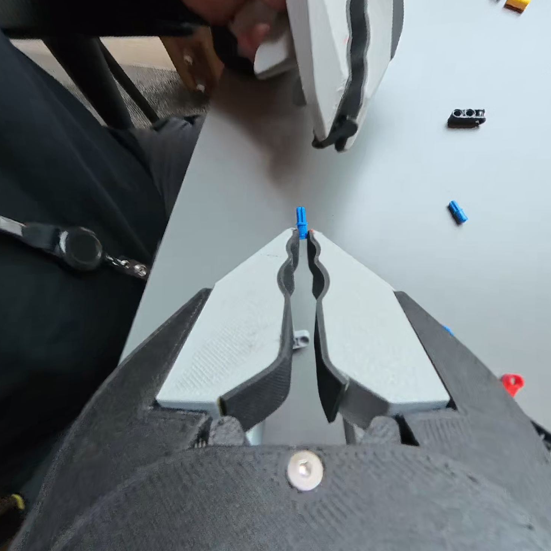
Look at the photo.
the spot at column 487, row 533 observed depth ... 42mm
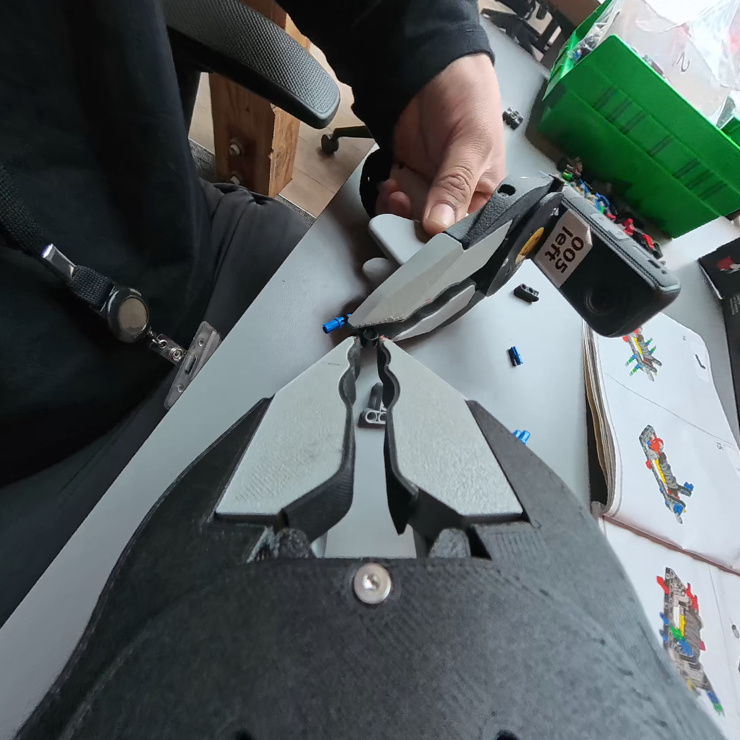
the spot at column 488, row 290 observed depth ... 214mm
